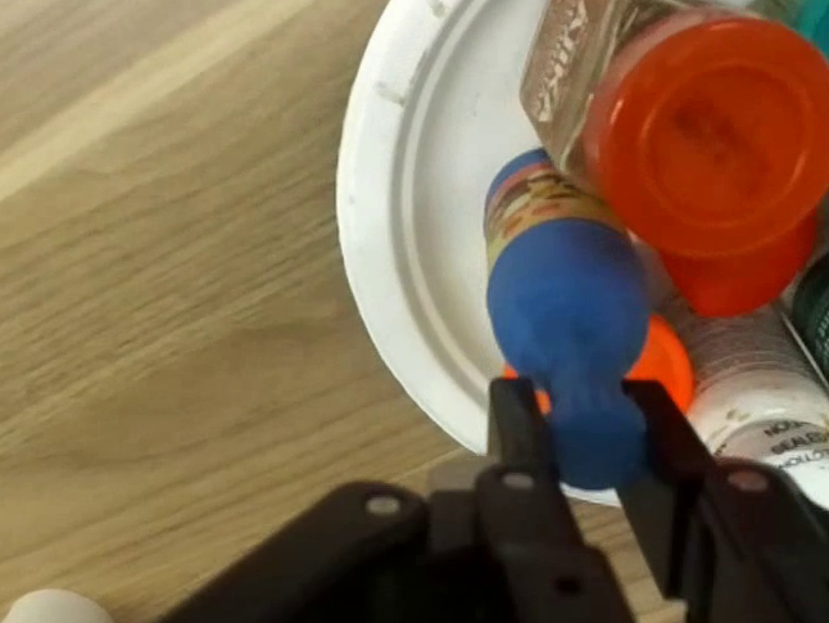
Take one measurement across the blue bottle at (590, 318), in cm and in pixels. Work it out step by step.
Physical size ≈ 3.1 cm
Opposite edges: (491, 320), (647, 317)
Size in the image = sqrt((647 - 491)^2 + (320 - 317)^2) = 156 px
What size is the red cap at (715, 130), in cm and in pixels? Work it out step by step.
Physical size ≈ 4.5 cm
Opposite edges: (639, 36), (794, 226)
Size in the image = sqrt((794 - 639)^2 + (226 - 36)^2) = 245 px
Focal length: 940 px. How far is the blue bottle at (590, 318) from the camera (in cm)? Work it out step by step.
Distance from the camera = focal length * physical size / size in the image = 940 * 3.1 / 156 = 18.7 cm
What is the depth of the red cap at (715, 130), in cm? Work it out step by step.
Distance from the camera = focal length * physical size / size in the image = 940 * 4.5 / 245 = 17.3 cm
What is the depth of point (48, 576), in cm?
36.9
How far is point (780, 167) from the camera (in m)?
0.17
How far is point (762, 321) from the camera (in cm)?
27.4
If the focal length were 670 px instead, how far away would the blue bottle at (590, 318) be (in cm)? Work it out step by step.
Distance from the camera = focal length * physical size / size in the image = 670 * 3.1 / 156 = 13.3 cm
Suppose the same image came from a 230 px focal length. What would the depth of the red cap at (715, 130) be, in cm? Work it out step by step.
Distance from the camera = focal length * physical size / size in the image = 230 * 4.5 / 245 = 4.2 cm
